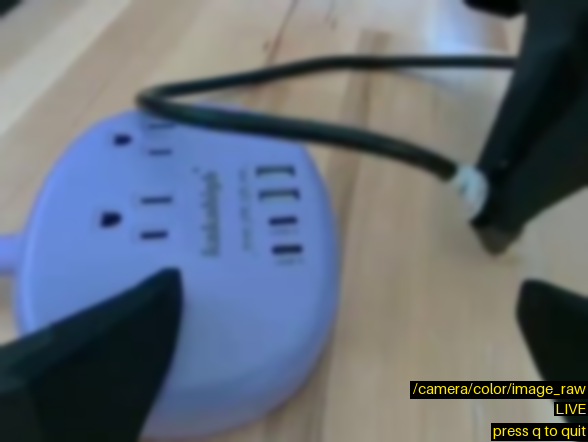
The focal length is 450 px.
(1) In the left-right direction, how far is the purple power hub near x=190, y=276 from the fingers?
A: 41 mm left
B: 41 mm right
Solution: A
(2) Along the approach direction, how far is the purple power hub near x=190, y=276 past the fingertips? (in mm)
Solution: 7 mm
